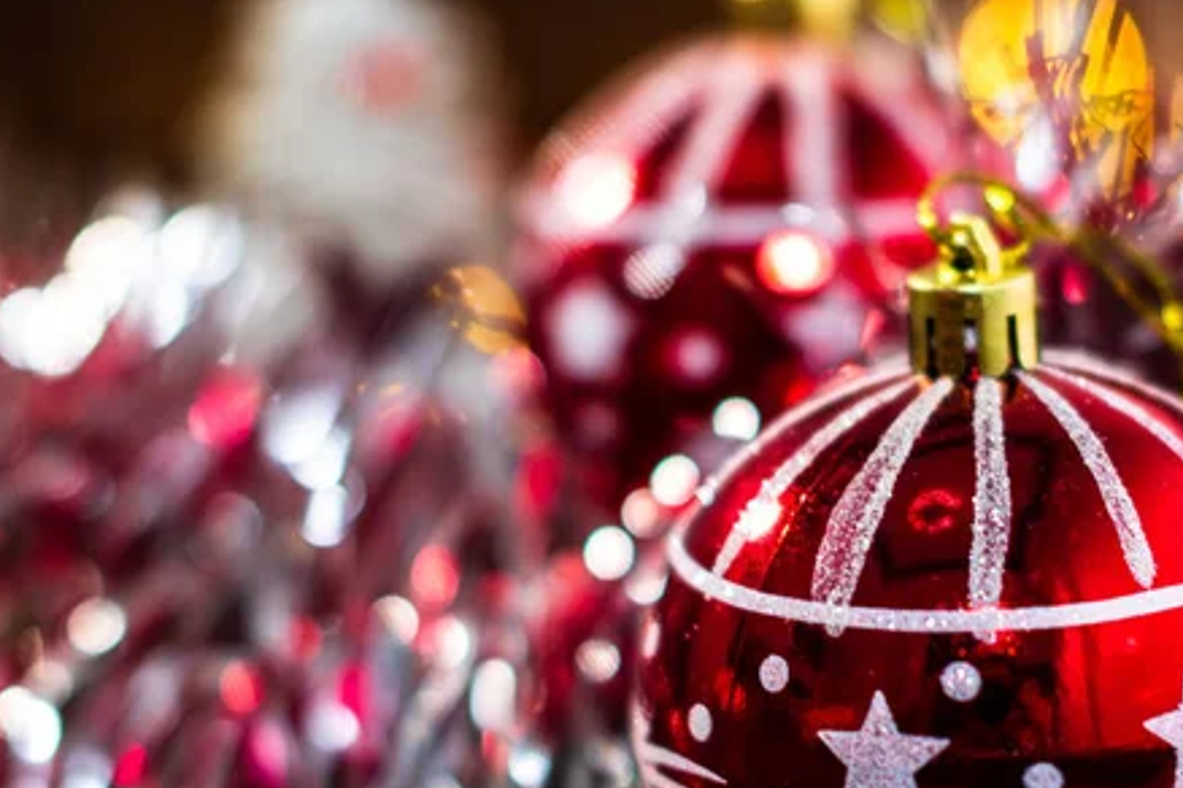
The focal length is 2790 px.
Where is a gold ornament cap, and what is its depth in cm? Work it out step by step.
Location: (970, 303)
Edge pixels: (962, 214), (979, 373)
Apparent size = √((979 - 962)² + (373 - 214)²) = 160 px
Actual size ≈ 1.4 cm
Depth = focal length · actual size / apparent size = 2790 · 1.4 / 160 = 24.4 cm
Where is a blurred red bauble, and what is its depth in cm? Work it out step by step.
Location: (719, 236)
Edge pixels: (552, 408), (898, 52)
Apparent size = √((898 - 552)² + (408 - 52)²) = 496 px
Actual size ≈ 5.5 cm
Depth = focal length · actual size / apparent size = 2790 · 5.5 / 496 = 30.9 cm
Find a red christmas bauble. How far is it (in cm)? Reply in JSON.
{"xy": [992, 689], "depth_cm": 22.7}
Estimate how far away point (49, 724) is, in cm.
30.7
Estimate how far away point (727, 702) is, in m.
0.24
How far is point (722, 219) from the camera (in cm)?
30.8
